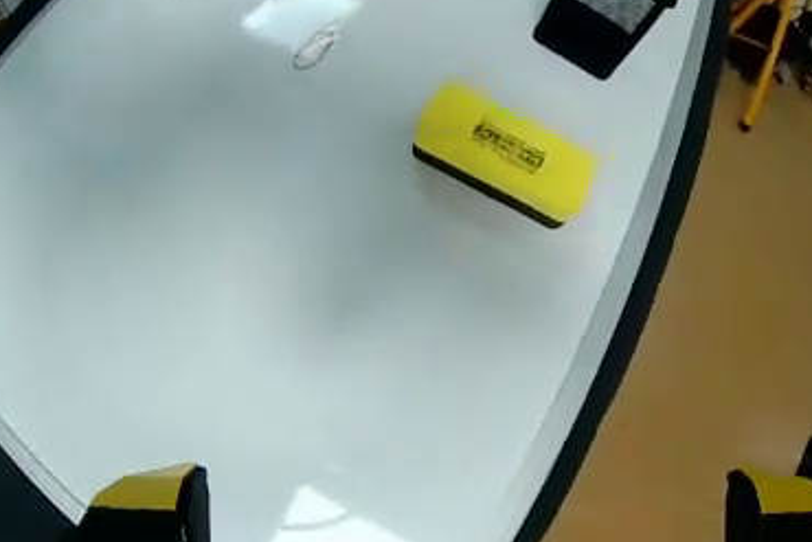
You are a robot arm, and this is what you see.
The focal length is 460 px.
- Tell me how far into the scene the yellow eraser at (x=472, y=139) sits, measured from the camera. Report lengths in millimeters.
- about 268 mm
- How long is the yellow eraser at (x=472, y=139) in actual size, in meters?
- about 0.112 m
